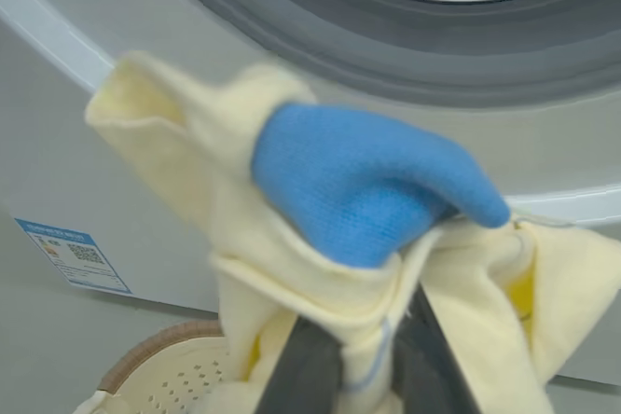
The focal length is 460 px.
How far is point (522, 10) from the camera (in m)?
0.208
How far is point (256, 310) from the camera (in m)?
0.091
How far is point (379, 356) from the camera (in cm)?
8.4
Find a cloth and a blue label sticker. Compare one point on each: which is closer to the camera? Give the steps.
Cloth: at (367, 187), depth ≈ 8.4 cm
Blue label sticker: at (74, 255), depth ≈ 38.5 cm
Depths: 8.4 < 38.5
Answer: cloth
